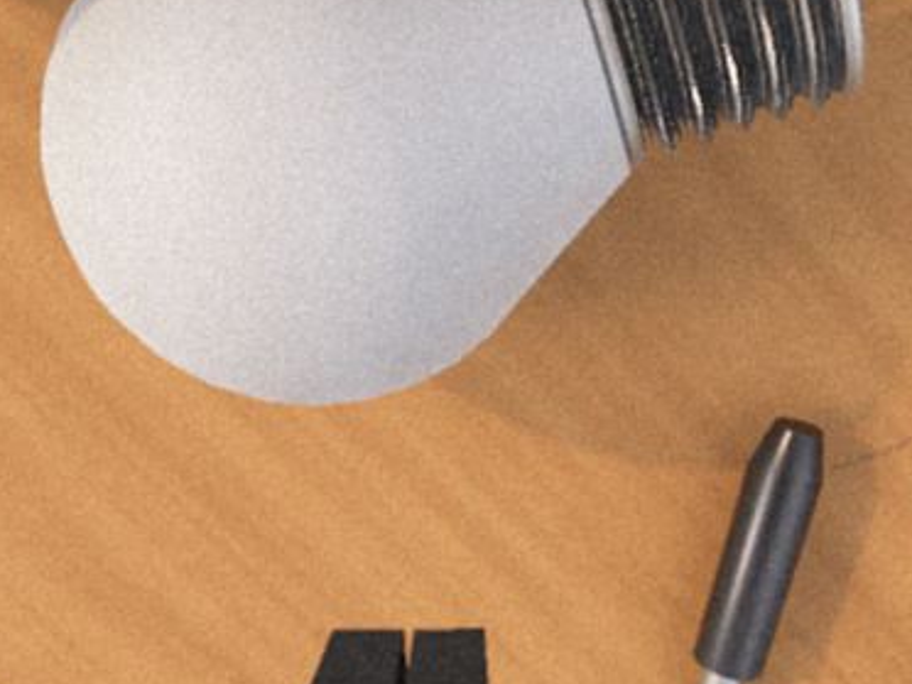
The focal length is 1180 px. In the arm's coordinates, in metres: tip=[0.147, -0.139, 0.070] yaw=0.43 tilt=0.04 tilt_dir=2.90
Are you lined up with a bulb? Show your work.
Bulb: at (405, 106)
Where the gripper would land: (460, 444)
Error right in the image: about 0.000 m
Error up in the image: about 0.053 m
Image right, in the arm's axes = (cos(yaw), sin(yaw)) = (cos(0.43), sin(0.43)) = (0.909, 0.417)
Image up, in the arm's axes = (-sin(yaw), cos(yaw)) = (-0.417, 0.909)
Move = error right * image right + error up * image up = 0.000 * (0.909, 0.417) + 0.053 * (-0.417, 0.909) = (-0.022, 0.048) m
New position = tip + move = (0.147, -0.139) + (-0.022, 0.048) = (0.125, -0.091) m
Length of the move = sqrt((-0.022)^2 + 0.048^2) = 0.053 m
Lined up (within 0.02 m)? 0.053 >= 0.02, so no
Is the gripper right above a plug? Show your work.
Plug: at (746, 599)
Where the gripper would land: (460, 444)
Error right in the image: about 0.042 m
Error up in the image: about -0.019 m
Image right, in the arm's axes = (cos(yaw), sin(yaw)) = (cos(0.43), sin(0.43)) = (0.909, 0.417)
Image up, in the arm's axes = (-sin(yaw), cos(yaw)) = (-0.417, 0.909)
Move = error right * image right + error up * image up = 0.042 * (0.909, 0.417) + (-0.019) * (-0.417, 0.909) = (0.046, 0.000) m
New position = tip + move = (0.147, -0.139) + (0.046, 0.000) = (0.193, -0.139) m
Length of the move = sqrt(0.046^2 + 0.000^2) = 0.046 m
Lined up (within 0.02 m)? 0.046 >= 0.02, so no
